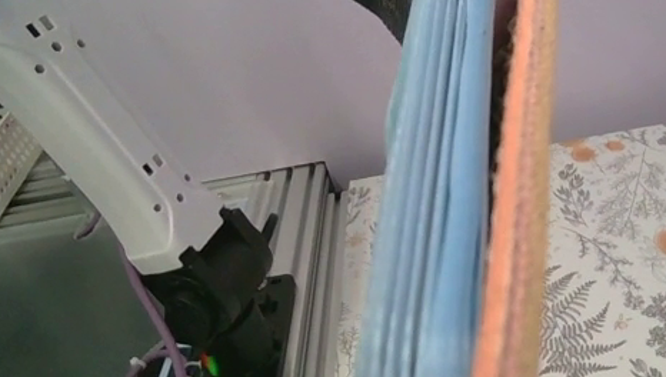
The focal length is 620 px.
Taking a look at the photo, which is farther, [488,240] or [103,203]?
[103,203]

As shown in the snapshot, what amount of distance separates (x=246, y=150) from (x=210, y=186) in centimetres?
7.0

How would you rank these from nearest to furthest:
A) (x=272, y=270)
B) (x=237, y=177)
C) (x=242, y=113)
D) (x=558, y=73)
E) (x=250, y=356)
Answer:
1. (x=250, y=356)
2. (x=272, y=270)
3. (x=558, y=73)
4. (x=242, y=113)
5. (x=237, y=177)

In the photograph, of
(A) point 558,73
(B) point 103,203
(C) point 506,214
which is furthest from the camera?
(A) point 558,73

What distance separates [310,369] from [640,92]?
512 mm

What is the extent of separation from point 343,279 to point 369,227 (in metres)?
0.077

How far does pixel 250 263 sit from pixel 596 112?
1.589 ft

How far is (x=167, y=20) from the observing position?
71.7 cm

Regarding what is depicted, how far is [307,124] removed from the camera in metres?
0.780

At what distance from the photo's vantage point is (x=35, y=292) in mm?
744

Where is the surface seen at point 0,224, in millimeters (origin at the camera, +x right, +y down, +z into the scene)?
(-432, 49, 892)

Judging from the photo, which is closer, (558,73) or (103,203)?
(103,203)

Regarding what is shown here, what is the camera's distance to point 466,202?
0.060 meters

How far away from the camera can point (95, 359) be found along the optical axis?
2.056 ft

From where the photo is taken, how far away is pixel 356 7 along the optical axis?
684 mm

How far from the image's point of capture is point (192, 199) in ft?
1.499

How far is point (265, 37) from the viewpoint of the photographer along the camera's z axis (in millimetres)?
717

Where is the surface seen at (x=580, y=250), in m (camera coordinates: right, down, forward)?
(0.238, 0.060, 0.559)

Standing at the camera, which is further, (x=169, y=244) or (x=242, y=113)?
(x=242, y=113)

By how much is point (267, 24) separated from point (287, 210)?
212 millimetres

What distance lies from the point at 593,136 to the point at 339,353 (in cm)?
44.0

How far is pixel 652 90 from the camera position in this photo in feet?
2.313

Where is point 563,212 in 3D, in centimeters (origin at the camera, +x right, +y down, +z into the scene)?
(23.9, 2.4, 60.8)
